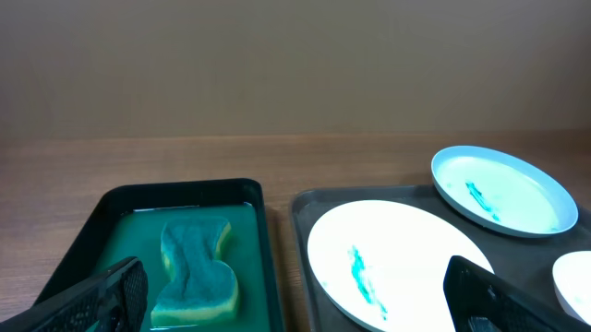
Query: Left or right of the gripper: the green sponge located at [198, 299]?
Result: I'd say left.
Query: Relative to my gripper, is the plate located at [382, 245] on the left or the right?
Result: Hmm, right.
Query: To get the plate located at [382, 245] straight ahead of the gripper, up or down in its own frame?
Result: Move the gripper down.
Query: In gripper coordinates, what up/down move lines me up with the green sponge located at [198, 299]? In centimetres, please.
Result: It's 13.5cm down.
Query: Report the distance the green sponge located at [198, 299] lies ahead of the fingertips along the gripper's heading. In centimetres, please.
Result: About 10.2cm.
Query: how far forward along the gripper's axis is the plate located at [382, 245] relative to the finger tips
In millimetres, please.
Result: The plate located at [382, 245] is 200mm ahead.
